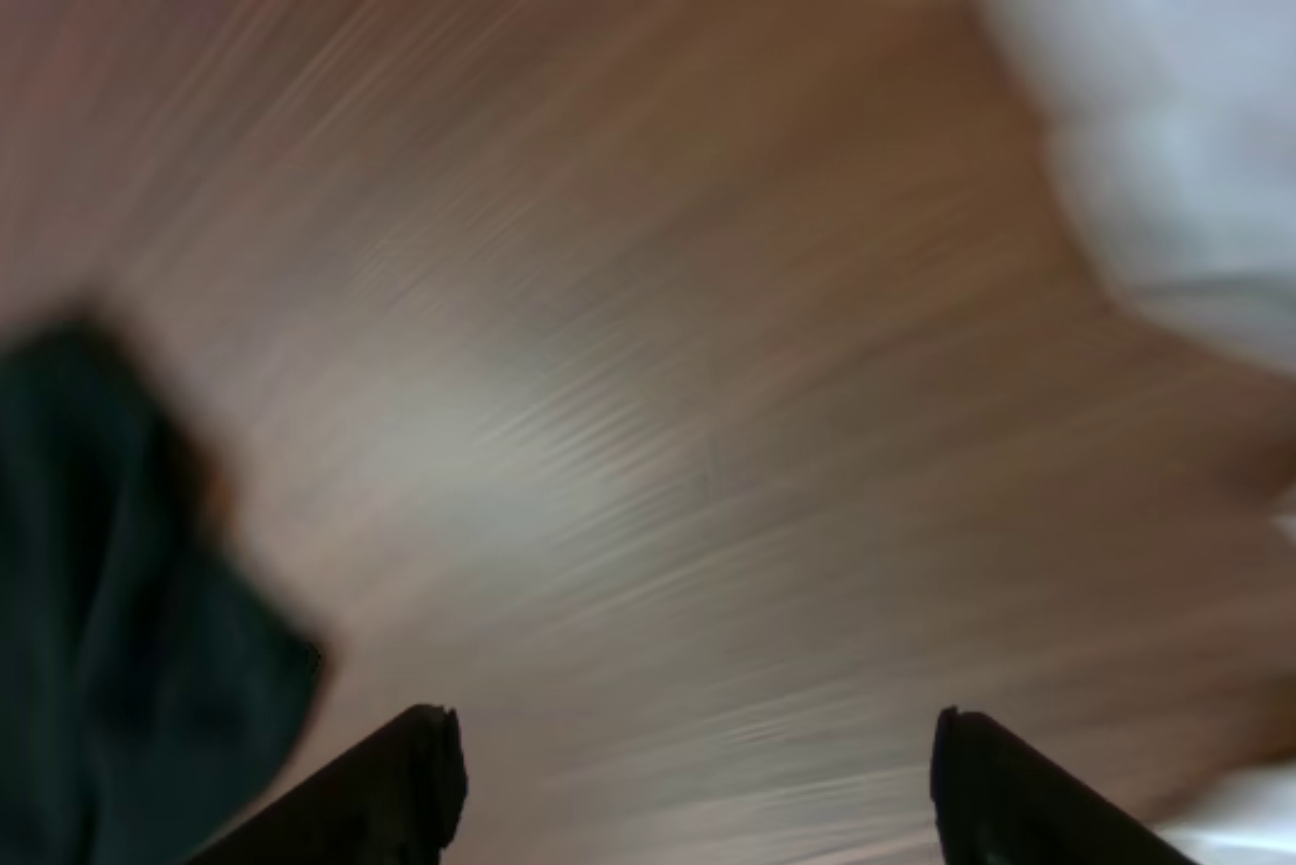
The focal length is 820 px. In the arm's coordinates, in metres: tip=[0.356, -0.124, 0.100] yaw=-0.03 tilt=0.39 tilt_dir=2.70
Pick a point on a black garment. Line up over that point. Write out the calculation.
Black garment: pixel (111, 675)
Where the gripper would land: (864, 478)
Error right in the picture ≈ -0.312 m
Error up in the picture ≈ -0.128 m
Picture right, in the arm's axes = (cos(yaw), sin(yaw)) = (cos(-0.03), sin(-0.03)) = (1.000, -0.030)
Picture up, in the arm's axes = (-sin(yaw), cos(yaw)) = (0.030, 1.000)
Move = error right × picture right + error up × picture up = -0.312 × (1.000, -0.030) + (-0.128) × (0.030, 1.000) = (-0.316, -0.119) m
New position = tip + move = (0.356, -0.124) + (-0.316, -0.119) = (0.040, -0.243) m
Distance to move = √((-0.316)² + (-0.119)²) = 0.338 m
Lined up to begin with (within 0.02 m)? 0.338 ≥ 0.02, so no
